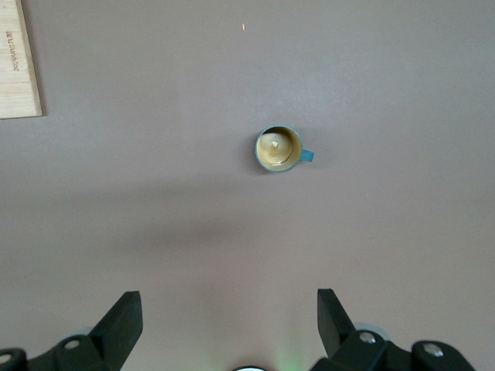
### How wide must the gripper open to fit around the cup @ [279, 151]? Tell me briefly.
Side to side, the width of the cup @ [279, 151] is about 92 mm.

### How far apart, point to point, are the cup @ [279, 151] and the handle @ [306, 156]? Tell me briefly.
The vector from the cup @ [279, 151] to the handle @ [306, 156] has a length of 57 mm.

